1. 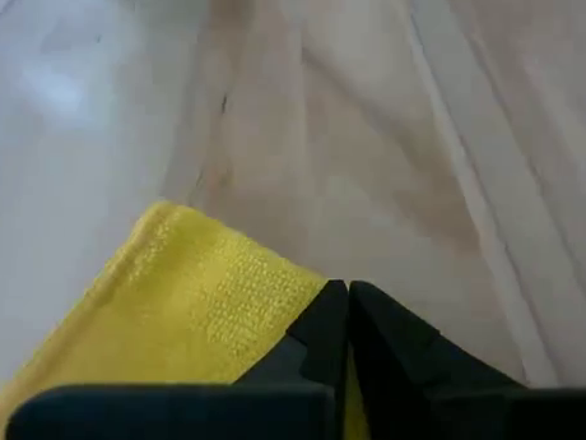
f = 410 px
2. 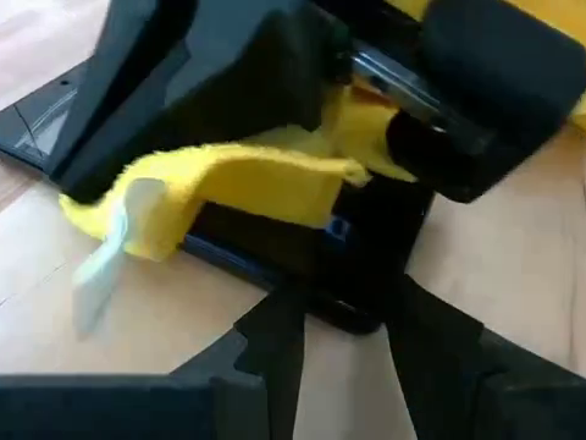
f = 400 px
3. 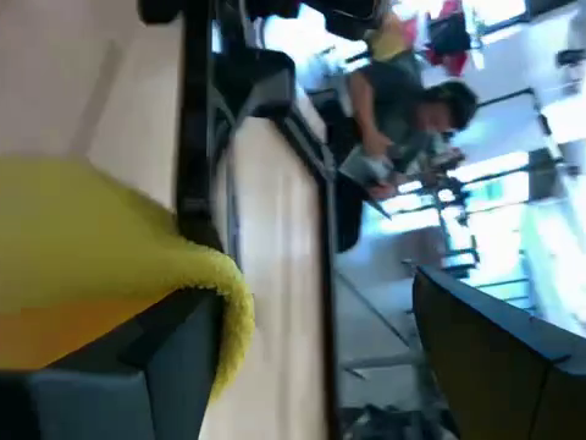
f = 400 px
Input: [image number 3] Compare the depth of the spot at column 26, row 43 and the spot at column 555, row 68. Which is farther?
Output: The spot at column 555, row 68
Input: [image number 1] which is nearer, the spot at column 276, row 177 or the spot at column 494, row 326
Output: The spot at column 494, row 326
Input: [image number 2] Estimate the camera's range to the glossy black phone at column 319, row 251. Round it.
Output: 12 centimeters
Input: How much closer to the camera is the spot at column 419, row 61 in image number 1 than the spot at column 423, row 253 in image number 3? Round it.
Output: 386 centimeters
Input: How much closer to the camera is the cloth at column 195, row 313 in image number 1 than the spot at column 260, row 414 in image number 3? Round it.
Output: 30 centimeters
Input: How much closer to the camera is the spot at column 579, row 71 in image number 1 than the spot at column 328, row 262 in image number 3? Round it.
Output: 53 centimeters
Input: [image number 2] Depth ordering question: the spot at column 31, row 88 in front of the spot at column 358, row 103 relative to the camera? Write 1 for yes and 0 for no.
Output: 0
